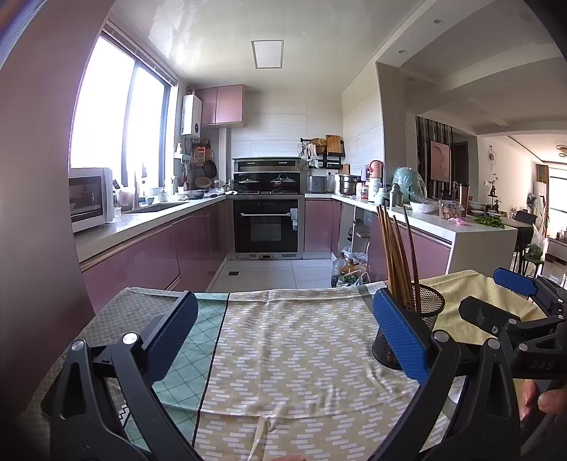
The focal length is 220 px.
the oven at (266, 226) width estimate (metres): 0.90
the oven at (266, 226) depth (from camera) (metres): 2.57
